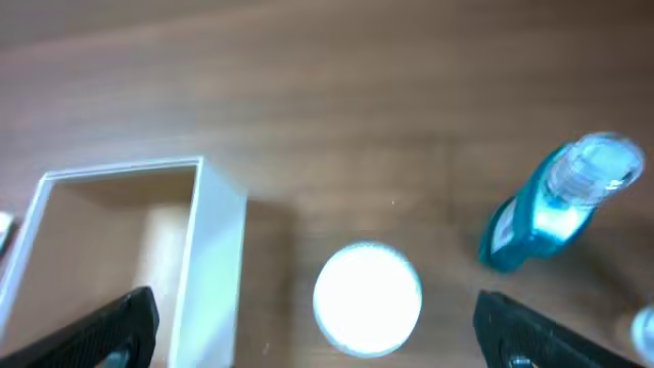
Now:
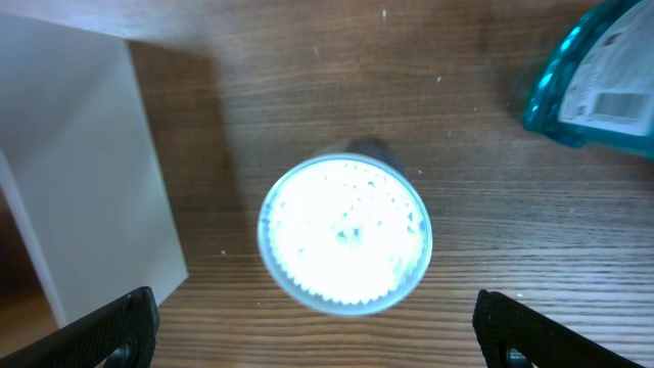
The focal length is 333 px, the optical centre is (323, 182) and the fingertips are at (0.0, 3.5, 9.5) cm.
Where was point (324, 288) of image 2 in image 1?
[351, 339]
